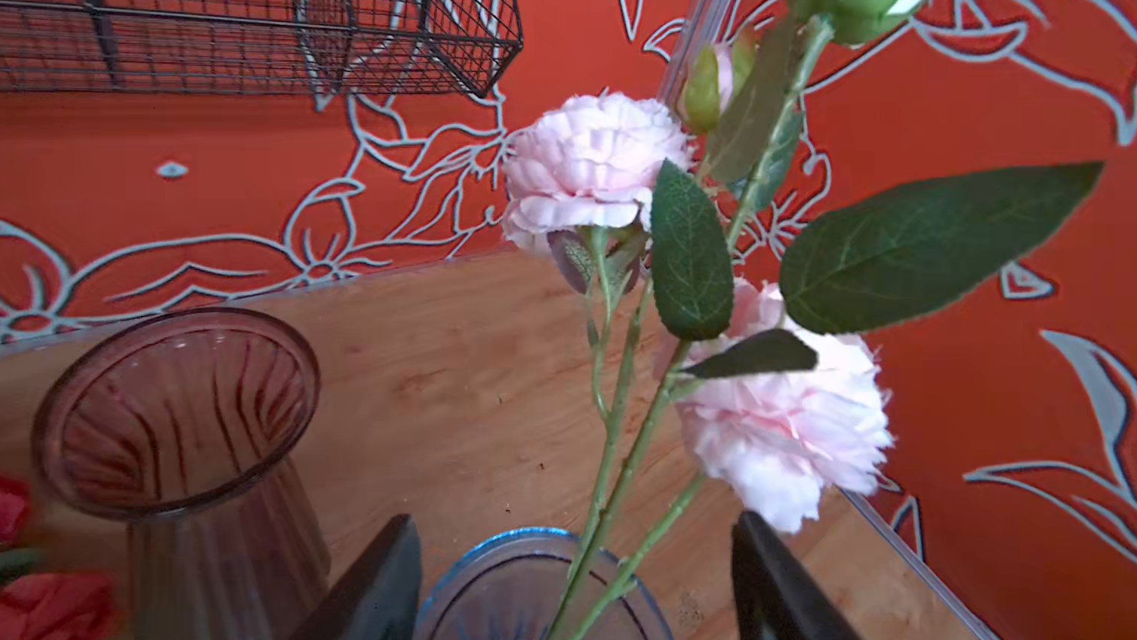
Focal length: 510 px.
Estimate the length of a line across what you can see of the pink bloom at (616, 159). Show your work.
Real span ≈ 6.6 cm
Endpoints: (507, 189), (689, 141)
Apparent span = √((689 − 507)² + (189 − 141)²) = 188 px
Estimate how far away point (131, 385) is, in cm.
22.6
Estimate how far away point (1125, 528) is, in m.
0.438
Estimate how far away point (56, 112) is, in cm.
37.5
